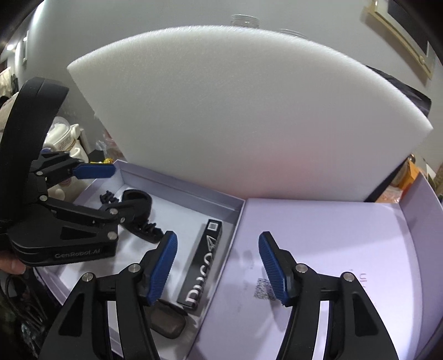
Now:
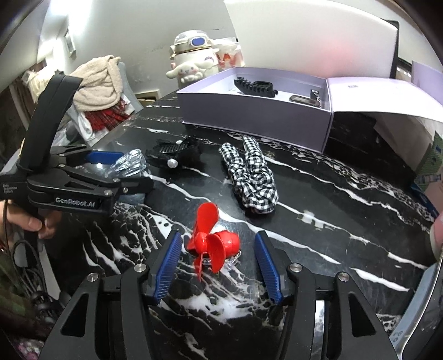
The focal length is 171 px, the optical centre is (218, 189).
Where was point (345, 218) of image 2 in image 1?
out of view
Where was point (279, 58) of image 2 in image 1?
[166, 162]
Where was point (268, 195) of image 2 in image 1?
out of view
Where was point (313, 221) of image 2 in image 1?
out of view
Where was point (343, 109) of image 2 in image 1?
out of view
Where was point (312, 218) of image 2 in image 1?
out of view
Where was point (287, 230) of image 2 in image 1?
out of view
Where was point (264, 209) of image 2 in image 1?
out of view
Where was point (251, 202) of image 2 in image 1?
out of view
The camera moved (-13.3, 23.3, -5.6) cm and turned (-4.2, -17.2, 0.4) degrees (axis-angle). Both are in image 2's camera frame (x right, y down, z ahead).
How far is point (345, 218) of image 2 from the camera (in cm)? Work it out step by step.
Same point in image 1: out of view, so can't triangulate
Depth by eye ≈ 12.4 cm
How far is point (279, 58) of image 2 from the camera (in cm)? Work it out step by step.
Same point in image 1: (166, 162)
Lens distortion: too large to triangulate
Depth by eye ≈ 27.2 cm
